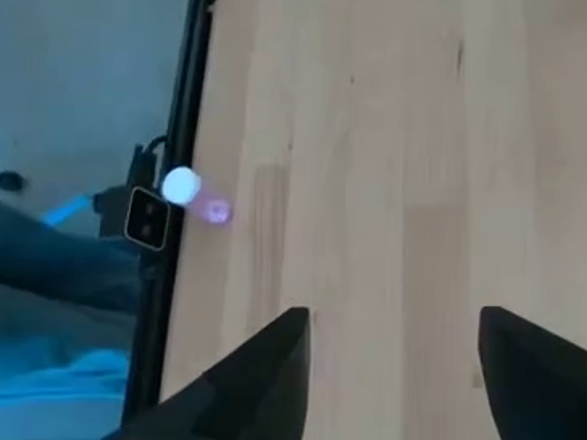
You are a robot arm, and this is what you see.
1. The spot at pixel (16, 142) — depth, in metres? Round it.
1.81 m
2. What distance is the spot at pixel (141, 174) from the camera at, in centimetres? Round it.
44 cm
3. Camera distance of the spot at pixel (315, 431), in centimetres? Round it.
36 cm
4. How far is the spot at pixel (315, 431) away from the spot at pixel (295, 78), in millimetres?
290 mm
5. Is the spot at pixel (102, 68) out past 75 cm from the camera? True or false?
True
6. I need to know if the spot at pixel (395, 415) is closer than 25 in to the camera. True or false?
True
